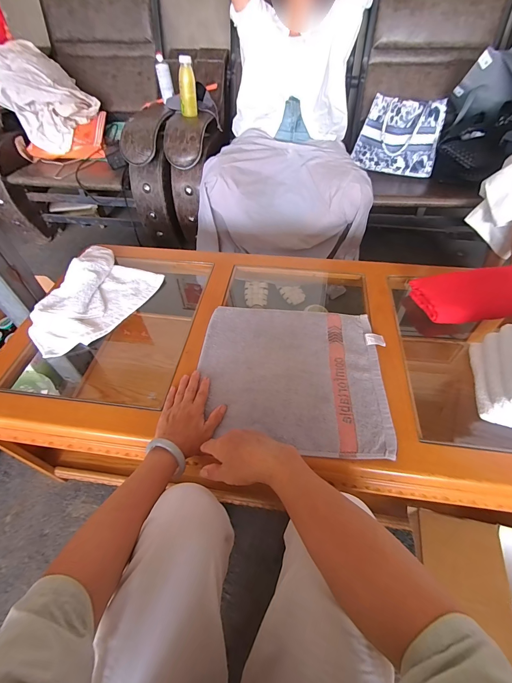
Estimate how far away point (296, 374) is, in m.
0.599
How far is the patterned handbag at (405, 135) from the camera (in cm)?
125.0
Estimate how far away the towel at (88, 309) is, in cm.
73.2
